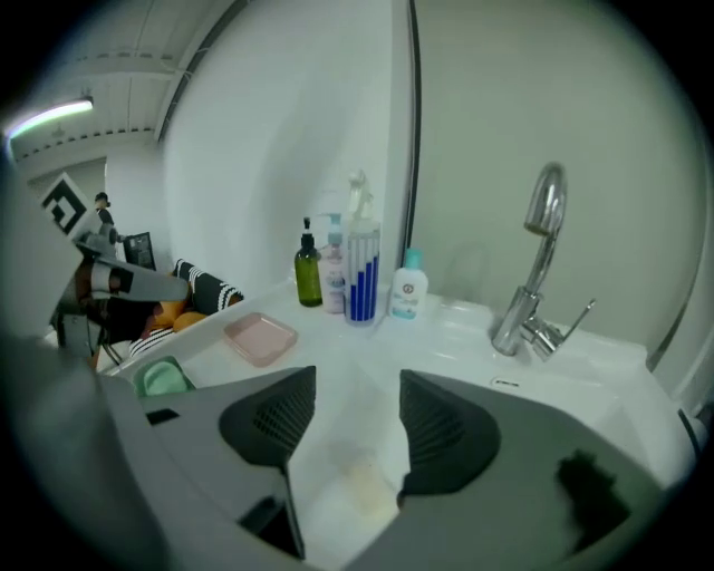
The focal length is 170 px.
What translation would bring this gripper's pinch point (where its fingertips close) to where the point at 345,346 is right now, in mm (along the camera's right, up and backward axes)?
(-14, -45, -160)

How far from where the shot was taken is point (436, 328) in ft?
0.909

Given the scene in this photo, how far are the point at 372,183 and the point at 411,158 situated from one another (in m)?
0.200

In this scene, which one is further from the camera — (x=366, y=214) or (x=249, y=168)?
(x=249, y=168)

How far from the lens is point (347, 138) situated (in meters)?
0.280

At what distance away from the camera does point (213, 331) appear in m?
0.239

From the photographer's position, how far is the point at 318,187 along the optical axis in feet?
1.145

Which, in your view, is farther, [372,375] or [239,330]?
[239,330]

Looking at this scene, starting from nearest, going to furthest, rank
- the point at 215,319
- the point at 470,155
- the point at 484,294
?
the point at 215,319
the point at 470,155
the point at 484,294

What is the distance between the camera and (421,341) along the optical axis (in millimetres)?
253

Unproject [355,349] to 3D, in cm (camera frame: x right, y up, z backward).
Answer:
(-0.4, -10.1, -26.0)

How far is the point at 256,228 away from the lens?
502 millimetres

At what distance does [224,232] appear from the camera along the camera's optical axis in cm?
62.6

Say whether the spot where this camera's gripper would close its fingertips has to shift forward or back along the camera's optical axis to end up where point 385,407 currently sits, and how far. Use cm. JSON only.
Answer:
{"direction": "forward", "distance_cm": 6.4}

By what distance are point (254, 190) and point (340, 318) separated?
501mm

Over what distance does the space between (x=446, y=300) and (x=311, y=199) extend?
371 millimetres

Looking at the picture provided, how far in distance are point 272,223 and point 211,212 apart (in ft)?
1.853

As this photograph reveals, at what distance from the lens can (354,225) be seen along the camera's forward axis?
23.3 cm

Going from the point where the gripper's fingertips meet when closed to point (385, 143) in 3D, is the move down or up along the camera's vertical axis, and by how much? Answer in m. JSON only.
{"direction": "up", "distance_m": 0.321}

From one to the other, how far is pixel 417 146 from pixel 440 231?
0.241m

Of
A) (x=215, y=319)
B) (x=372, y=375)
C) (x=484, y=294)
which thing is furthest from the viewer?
(x=484, y=294)

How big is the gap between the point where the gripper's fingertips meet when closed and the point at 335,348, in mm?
165

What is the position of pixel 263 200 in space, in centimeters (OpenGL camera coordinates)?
(-29.1, 26.9, -44.5)

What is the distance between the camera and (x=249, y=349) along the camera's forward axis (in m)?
0.227

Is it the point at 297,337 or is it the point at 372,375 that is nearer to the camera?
the point at 372,375

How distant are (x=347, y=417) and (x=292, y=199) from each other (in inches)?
18.52

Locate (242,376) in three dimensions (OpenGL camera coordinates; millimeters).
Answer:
(-158, -123, -187)
